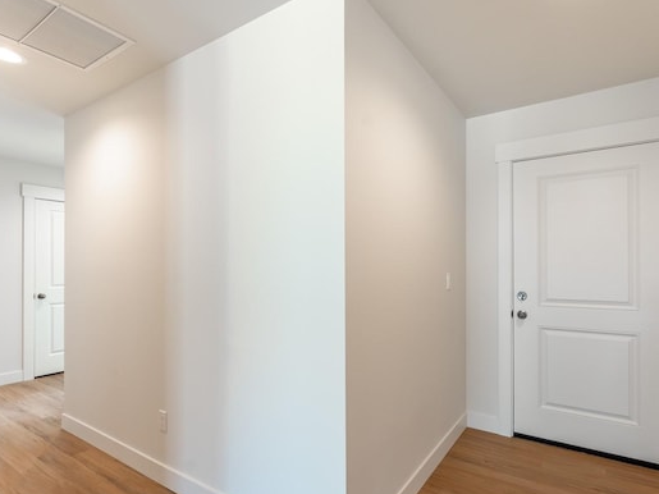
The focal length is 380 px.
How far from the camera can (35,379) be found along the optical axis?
4.23 meters

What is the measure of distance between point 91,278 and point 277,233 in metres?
1.78

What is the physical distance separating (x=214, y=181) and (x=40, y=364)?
398 centimetres

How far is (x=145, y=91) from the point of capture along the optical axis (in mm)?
2395

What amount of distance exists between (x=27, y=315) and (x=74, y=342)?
6.70ft

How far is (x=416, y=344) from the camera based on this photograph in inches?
84.7

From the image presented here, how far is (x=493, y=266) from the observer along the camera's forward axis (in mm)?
2932

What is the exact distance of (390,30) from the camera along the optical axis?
1.94 metres

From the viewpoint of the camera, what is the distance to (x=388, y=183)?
6.20 ft

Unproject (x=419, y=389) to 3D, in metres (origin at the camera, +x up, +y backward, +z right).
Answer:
(-0.83, -2.16, 0.52)

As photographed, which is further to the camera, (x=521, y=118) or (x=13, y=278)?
(x=13, y=278)

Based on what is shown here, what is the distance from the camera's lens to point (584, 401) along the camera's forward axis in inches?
102

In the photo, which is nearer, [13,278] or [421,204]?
[421,204]

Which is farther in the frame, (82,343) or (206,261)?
(82,343)

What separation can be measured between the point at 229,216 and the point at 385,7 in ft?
4.01

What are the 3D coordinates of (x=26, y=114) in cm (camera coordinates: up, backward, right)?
(103, -300, -237)

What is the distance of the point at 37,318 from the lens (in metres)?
4.34

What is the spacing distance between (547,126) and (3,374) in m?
5.69

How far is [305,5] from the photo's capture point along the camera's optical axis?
167cm

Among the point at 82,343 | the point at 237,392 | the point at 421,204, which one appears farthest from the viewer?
the point at 82,343

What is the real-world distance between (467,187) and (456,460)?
2010 millimetres

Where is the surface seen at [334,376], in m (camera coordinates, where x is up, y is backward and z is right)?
(-0.53, -1.52, 0.02)

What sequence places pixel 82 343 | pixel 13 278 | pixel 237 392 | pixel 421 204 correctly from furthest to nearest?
pixel 13 278 → pixel 82 343 → pixel 421 204 → pixel 237 392
